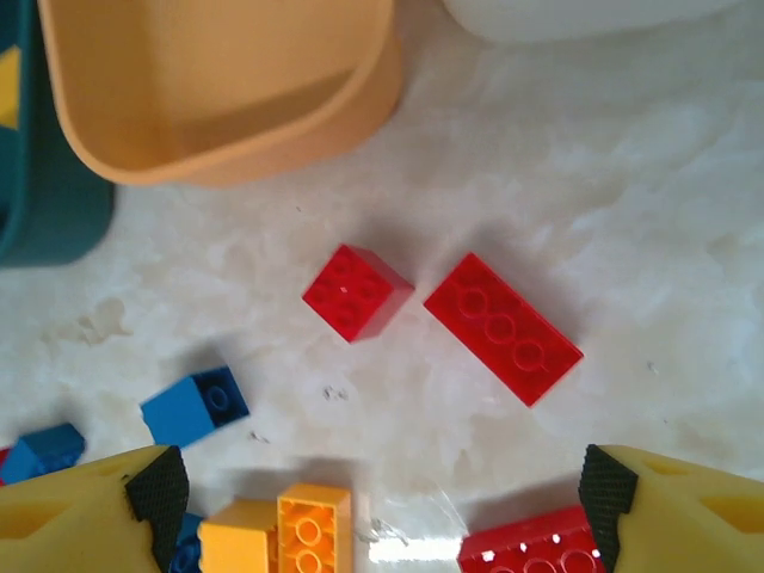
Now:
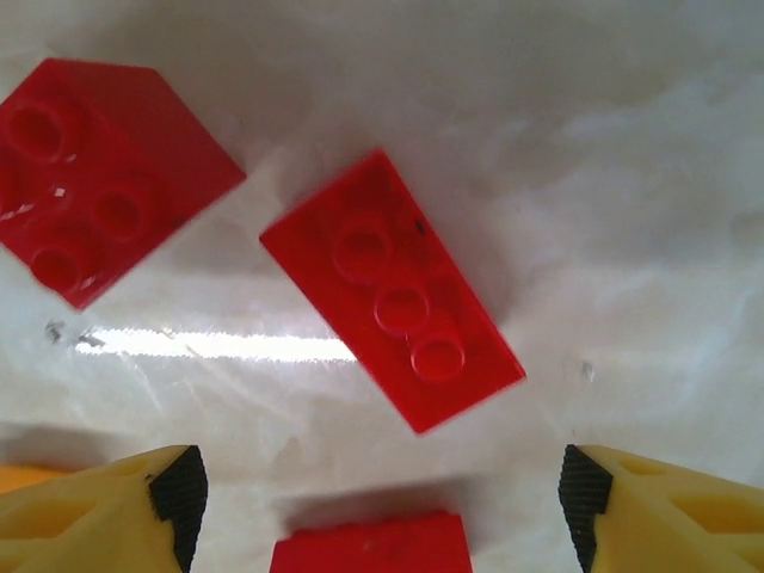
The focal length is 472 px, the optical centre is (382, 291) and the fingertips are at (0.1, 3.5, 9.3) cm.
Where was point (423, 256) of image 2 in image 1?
[506, 299]
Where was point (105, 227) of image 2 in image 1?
[362, 299]
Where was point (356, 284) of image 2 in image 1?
[474, 320]
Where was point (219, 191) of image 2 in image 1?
[404, 298]
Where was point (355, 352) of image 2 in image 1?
[481, 358]
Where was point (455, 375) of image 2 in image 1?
[540, 363]
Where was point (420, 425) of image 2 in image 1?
[528, 400]
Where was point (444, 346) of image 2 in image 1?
[529, 347]
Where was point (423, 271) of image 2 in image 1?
[507, 307]
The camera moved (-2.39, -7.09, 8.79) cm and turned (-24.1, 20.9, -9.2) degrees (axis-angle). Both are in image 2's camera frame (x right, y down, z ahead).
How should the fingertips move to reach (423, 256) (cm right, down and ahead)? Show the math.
Match in image 1: (506, 299)
Lens distortion: small
Corrected for the turn = (506, 299) rotated by (24.1, -20.9, 9.2) degrees = (346, 98)
Disparity in y = 98 - 256 = -158 px
Pixels from centre = 98 - 291 = -193 px
Depth = (focal length * move down - pixels from centre * move ahead) / disparity = (472 * (-7.09) - (-193) * 8.79) / (-158) = (-3346.48 - (-1696.47)) / (-158) = -1650.01 / (-158) = 10.4 cm
Right of the camera = (x - centre x) * depth / focal length = (423 - 382) * 10.4 / 472 = 0.9 cm
Down from the camera = (y - centre y) * depth / focal length = (256 - 291) * 10.4 / 472 = -0.8 cm
From the fingertips = (right, down, depth) - fingertips = (0.9, -0.8, 10.4) - (0.1, 3.5, 9.3) = (0.8, -4.3, 1.1) cm
Is that point where the fingertips would close? no
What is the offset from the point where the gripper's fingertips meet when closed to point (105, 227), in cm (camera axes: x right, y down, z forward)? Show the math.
Match in image 1: (362, 299)
Lens distortion: small
Corrected for the turn = (362, 299) rotated by (24.1, -20.9, 9.2) degrees = (183, 58)
Disparity in y = 58 - 227 = -169 px
Pixels from centre = 58 - 291 = -233 px
Depth = (focal length * move down - pixels from centre * move ahead) / disparity = (472 * (-7.09) - (-233) * 8.79) / (-169) = (-3346.48 - (-2048.07)) / (-169) = -1298.41 / (-169) = 7.7 cm
Right of the camera = (x - centre x) * depth / focal length = (105 - 382) * 7.7 / 472 = -4.5 cm
Down from the camera = (y - centre y) * depth / focal length = (227 - 291) * 7.7 / 472 = -1.0 cm
From the fingertips = (right, down, depth) - fingertips = (-4.5, -1.0, 7.7) - (0.1, 3.5, 9.3) = (-4.6, -4.5, -1.6) cm
Is that point where the fingertips would close? no
